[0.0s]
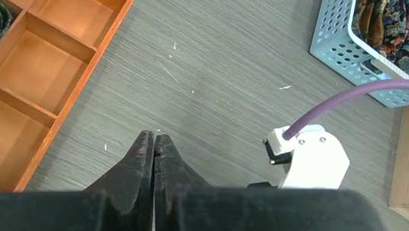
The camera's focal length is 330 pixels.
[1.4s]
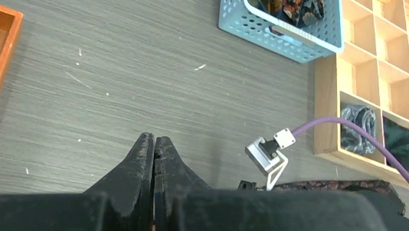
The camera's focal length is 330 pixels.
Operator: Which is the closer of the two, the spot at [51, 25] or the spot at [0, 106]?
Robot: the spot at [0, 106]
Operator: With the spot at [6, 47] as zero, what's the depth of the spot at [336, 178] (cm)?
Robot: approximately 29.0 cm
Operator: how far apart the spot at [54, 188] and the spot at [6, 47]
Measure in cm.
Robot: approximately 16.8 cm
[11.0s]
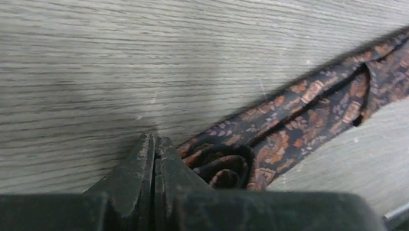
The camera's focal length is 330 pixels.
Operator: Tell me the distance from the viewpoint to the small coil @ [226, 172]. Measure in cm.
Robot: approximately 17.8 cm
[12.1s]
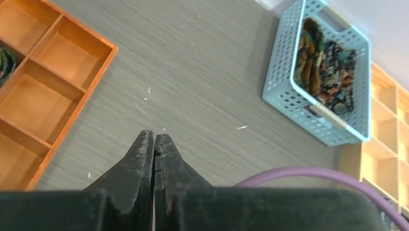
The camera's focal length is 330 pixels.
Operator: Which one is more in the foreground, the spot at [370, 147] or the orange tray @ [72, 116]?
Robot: the orange tray @ [72, 116]
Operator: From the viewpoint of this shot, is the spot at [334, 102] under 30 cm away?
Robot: nope
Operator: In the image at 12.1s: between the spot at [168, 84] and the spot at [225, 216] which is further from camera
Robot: the spot at [168, 84]
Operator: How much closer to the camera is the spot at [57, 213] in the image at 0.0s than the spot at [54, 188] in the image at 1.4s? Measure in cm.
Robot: 33.5 cm
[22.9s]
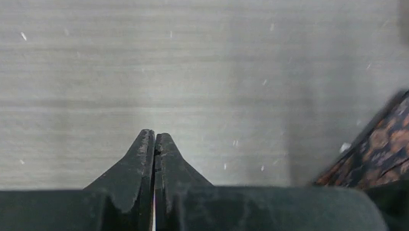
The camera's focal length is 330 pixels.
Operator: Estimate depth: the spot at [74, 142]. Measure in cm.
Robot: approximately 27.0 cm
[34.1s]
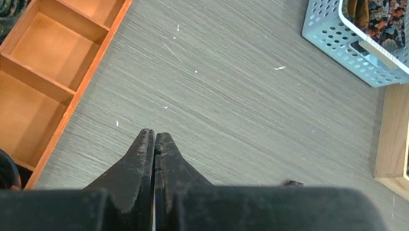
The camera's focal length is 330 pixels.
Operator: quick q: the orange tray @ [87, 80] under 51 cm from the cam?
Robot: yep
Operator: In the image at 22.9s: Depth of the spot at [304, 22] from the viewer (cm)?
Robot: approximately 32.7 cm
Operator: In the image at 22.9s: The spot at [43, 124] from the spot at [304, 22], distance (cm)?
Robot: approximately 25.7 cm
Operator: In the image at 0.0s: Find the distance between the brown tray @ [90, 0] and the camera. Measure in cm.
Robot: approximately 39.2 cm
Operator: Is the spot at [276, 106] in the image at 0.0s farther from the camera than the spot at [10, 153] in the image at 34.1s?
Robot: yep
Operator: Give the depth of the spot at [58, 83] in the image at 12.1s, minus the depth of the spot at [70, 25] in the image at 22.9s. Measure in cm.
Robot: 13.2 cm
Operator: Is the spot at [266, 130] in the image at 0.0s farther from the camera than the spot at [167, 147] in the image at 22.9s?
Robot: yep
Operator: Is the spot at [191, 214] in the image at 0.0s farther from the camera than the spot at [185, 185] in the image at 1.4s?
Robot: nope
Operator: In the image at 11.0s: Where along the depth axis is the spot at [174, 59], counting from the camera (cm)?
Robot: approximately 14.2 cm
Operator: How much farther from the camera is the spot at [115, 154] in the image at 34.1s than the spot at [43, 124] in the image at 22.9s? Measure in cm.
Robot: 11.4 cm
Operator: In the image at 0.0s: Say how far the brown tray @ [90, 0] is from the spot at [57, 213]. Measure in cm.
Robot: approximately 41.2 cm
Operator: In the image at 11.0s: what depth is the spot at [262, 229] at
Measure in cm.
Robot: approximately 3.3 cm
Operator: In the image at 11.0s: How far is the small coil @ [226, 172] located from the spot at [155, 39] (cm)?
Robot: approximately 8.3 cm
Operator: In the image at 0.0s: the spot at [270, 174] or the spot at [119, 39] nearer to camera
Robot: the spot at [119, 39]
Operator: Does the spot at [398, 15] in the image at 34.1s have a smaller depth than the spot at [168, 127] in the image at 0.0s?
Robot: nope
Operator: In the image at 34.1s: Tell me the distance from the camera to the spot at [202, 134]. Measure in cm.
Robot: approximately 44.7 cm
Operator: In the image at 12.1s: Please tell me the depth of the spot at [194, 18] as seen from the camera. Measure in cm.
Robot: approximately 63.1 cm
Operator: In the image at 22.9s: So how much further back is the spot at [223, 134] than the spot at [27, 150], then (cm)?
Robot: approximately 4.2 cm
